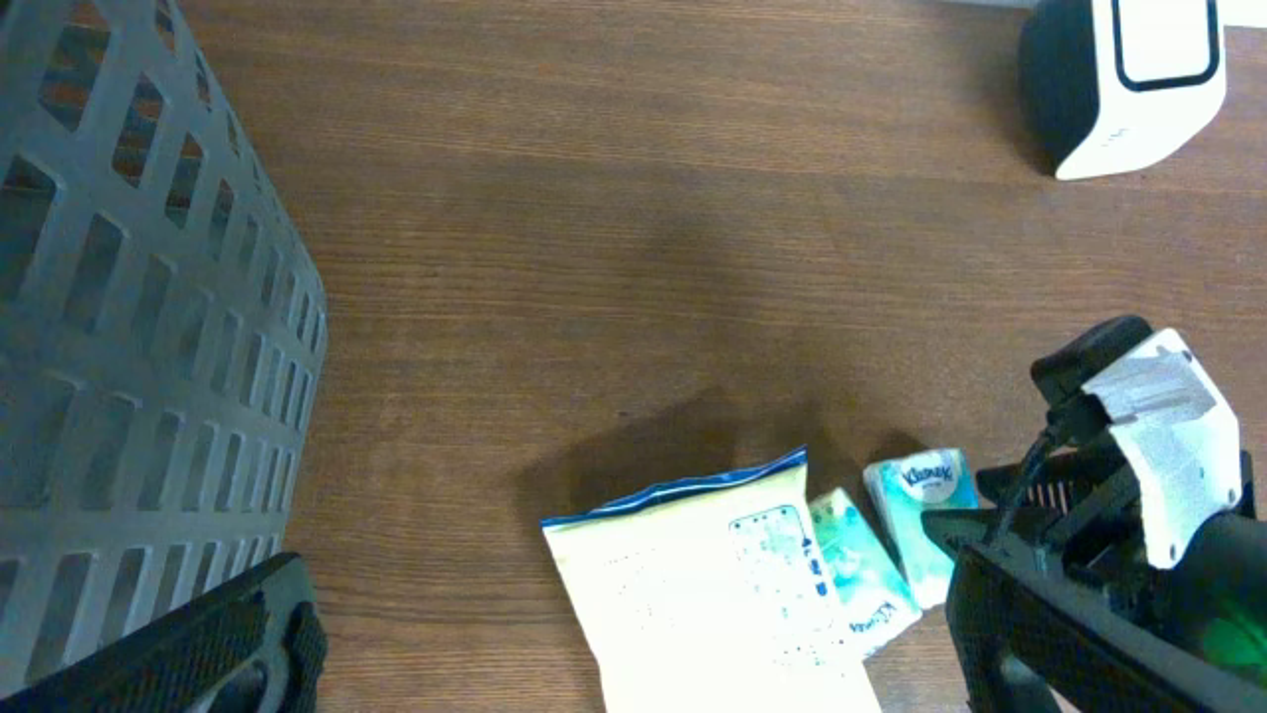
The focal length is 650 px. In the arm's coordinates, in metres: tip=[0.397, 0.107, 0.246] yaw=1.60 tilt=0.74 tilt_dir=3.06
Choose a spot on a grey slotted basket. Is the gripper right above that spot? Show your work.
Grey slotted basket: pixel (165, 296)
Where the gripper would land: (588, 557)
Error right in the image ≈ -0.130 m
Error up in the image ≈ 0.075 m
Image right, in the arm's axes = (cos(yaw), sin(yaw)) = (cos(1.60), sin(1.60)) = (-0.029, 1.000)
Image up, in the arm's axes = (-sin(yaw), cos(yaw)) = (-1.000, -0.029)
Move = error right · image right + error up · image up = -0.130 · (-0.029, 1.000) + 0.075 · (-1.000, -0.029) = (-0.071, -0.132) m
New position = tip + move = (0.397, 0.107) + (-0.071, -0.132) = (0.326, -0.025) m
Length of the move = √((-0.071)² + (-0.132)²) = 0.150 m
Lined up (within 0.02 m)? 0.150 ≥ 0.02, so no
